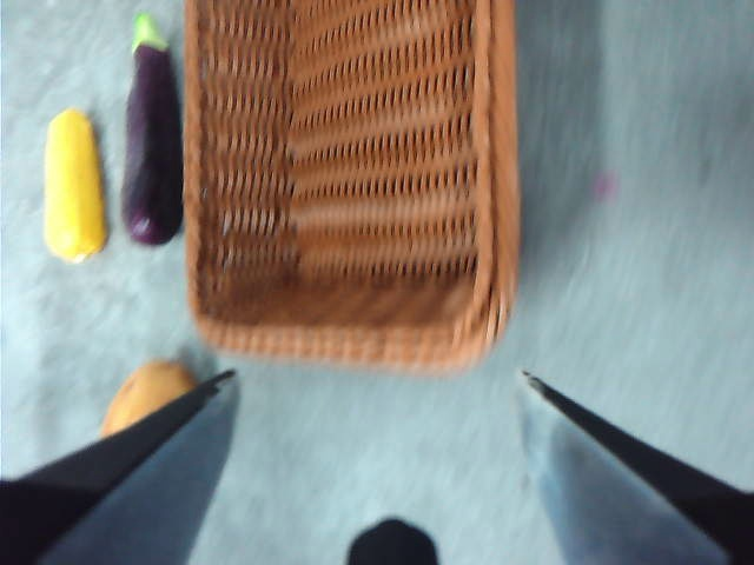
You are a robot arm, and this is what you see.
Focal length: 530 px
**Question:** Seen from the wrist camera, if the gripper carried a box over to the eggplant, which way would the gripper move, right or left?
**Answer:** Left.

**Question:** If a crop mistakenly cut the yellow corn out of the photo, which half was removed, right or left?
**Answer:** Left.

